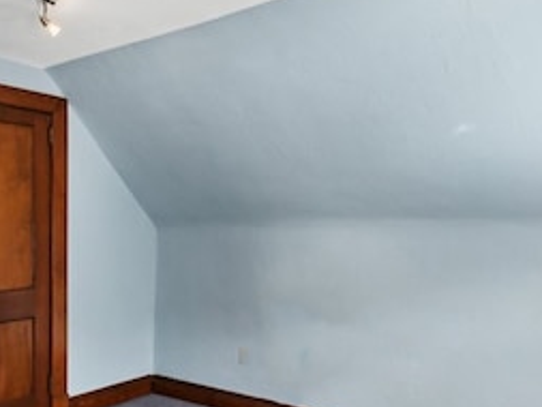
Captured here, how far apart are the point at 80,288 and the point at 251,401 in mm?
1336

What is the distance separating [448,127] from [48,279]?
2.44 m

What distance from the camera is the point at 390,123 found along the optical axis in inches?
114

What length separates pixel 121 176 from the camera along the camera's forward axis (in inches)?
163

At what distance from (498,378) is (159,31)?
239 centimetres

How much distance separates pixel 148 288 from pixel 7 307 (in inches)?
46.7

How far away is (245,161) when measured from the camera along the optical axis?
139 inches

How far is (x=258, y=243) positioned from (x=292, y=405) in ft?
3.43

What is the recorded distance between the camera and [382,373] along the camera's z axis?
11.4ft

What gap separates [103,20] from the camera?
9.23 ft

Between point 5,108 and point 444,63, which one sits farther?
point 5,108

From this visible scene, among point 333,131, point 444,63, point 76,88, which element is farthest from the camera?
point 76,88

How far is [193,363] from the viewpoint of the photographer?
423 cm

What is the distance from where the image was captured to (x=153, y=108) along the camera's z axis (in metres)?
3.47

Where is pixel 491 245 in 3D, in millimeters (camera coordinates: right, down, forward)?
(1094, 216, 3187)

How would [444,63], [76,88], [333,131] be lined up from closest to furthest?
[444,63], [333,131], [76,88]

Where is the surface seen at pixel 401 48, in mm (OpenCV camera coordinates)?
(514, -625, 2550)

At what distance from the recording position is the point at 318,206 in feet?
11.9

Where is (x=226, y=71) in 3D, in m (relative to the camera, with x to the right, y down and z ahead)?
(-0.24, -0.65, 3.03)

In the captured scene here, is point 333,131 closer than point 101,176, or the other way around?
point 333,131

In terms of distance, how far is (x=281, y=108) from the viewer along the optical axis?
10.1ft

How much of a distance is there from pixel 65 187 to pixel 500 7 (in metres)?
2.62
